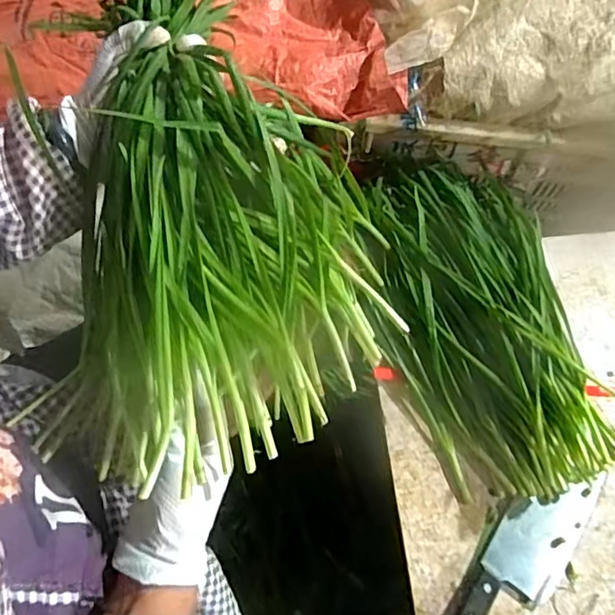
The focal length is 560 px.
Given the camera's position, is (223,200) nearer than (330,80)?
Yes

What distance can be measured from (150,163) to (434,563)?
18.73 inches

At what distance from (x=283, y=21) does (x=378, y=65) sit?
169mm

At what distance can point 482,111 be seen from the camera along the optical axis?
0.73 metres

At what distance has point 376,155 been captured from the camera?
2.677 feet

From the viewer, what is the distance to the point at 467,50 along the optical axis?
2.327ft

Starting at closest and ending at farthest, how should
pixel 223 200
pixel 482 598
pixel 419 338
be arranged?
pixel 223 200
pixel 482 598
pixel 419 338

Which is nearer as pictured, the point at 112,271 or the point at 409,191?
the point at 112,271

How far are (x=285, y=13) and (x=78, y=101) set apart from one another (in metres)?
0.43

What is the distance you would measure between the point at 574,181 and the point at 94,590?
31.06 inches

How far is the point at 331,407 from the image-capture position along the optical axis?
0.95 m

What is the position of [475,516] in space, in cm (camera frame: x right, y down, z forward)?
(17.1, 21.1, 60.8)

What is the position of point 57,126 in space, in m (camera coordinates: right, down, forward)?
(-0.197, -0.144, 0.415)

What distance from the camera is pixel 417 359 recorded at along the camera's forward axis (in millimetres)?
660

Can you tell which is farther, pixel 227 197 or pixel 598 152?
pixel 598 152

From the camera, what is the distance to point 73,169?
0.43 m

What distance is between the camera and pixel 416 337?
66.2 centimetres

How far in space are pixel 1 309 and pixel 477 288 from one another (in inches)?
21.95

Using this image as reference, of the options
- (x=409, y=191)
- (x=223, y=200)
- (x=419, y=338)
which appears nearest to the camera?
(x=223, y=200)

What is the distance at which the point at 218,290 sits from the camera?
412mm

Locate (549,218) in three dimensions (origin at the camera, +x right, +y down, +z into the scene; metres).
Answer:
(0.396, -0.152, 0.925)

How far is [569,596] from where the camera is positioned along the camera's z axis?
58.1 cm

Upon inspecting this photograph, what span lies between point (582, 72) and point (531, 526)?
0.55m
